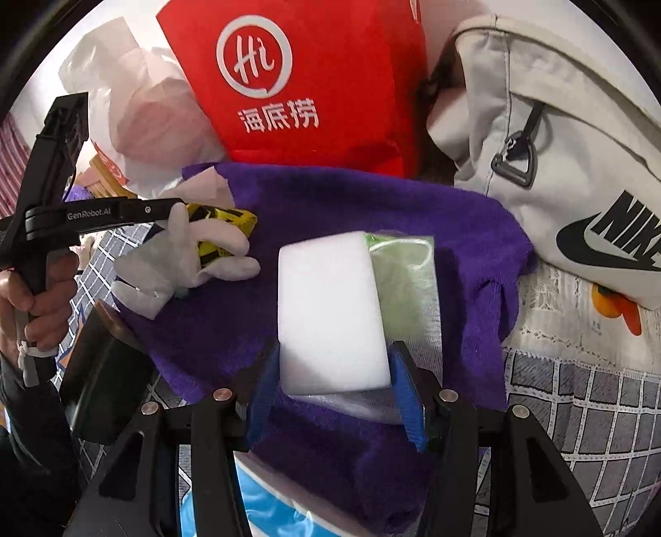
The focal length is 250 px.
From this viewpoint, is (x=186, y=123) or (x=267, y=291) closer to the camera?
(x=267, y=291)

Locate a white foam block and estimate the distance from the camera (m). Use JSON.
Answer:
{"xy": [331, 313], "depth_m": 0.113}

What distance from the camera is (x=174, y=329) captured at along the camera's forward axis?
19.0cm

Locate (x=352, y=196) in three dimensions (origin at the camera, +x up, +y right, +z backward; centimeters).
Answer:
(7.3, 1.4, -21.1)

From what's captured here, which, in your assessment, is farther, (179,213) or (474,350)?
(179,213)

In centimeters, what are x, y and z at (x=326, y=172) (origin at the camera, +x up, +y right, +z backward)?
(9.8, -0.8, -21.3)

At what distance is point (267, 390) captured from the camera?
0.271ft

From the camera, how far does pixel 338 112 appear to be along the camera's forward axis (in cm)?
16.7

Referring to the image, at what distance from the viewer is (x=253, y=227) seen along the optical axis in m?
0.24

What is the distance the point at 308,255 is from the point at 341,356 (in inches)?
2.06

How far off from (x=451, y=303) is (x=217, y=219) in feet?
0.64

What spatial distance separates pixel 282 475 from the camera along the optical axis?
8.5 centimetres

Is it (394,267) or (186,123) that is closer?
(394,267)

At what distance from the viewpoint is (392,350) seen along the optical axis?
0.342 ft

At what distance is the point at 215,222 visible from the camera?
7.65 inches

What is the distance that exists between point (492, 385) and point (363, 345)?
70 mm

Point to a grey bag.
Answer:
[578, 186]

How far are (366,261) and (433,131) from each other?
0.14m

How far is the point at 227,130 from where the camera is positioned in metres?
0.23
